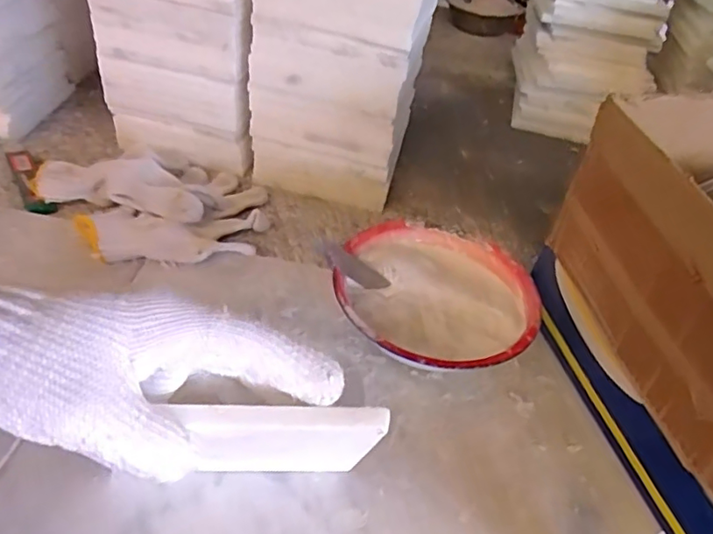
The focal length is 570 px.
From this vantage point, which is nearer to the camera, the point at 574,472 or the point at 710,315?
the point at 710,315

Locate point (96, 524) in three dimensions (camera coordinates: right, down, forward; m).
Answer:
(-0.157, 0.156, 0.345)

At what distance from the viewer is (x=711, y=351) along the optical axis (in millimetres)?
321

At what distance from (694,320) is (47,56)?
761mm

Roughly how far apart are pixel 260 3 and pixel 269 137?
0.450 ft

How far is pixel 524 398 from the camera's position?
45.2 cm

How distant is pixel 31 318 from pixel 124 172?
38.2 centimetres

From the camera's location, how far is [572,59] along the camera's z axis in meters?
0.787

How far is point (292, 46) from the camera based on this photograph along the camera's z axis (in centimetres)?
54.0

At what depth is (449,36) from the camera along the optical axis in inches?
41.14

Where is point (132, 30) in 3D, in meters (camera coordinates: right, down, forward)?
(-0.225, -0.239, 0.575)

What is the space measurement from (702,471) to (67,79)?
2.672 feet

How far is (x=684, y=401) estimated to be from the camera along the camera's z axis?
0.341 metres

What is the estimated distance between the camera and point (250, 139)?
2.056ft

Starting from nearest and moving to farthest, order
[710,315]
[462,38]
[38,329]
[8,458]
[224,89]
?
[38,329] → [710,315] → [8,458] → [224,89] → [462,38]

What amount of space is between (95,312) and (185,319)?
0.108ft

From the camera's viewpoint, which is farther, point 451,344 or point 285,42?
point 285,42

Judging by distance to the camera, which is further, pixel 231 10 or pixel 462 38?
pixel 462 38

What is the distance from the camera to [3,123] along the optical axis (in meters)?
0.651

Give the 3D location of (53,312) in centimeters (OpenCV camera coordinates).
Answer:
(-11.2, 1.7, 21.2)

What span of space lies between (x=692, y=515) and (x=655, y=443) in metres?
0.045

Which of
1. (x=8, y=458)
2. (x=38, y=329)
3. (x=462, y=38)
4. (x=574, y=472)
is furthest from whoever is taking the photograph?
(x=462, y=38)

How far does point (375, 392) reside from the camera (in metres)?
0.437
